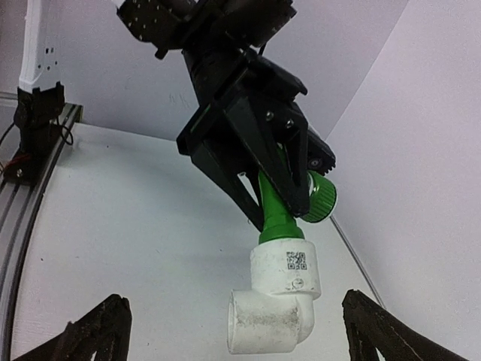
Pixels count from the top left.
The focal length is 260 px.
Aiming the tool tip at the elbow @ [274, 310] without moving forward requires 0.6 inches to the right and 0.5 inches down.
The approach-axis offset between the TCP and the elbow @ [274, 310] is 0.3 inches.
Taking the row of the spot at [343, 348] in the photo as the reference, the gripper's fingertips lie above it.
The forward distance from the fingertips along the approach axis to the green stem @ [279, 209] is 2.5 inches.
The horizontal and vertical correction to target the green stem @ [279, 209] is 0.9 inches to the right and 0.3 inches up.
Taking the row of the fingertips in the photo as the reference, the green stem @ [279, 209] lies above it.
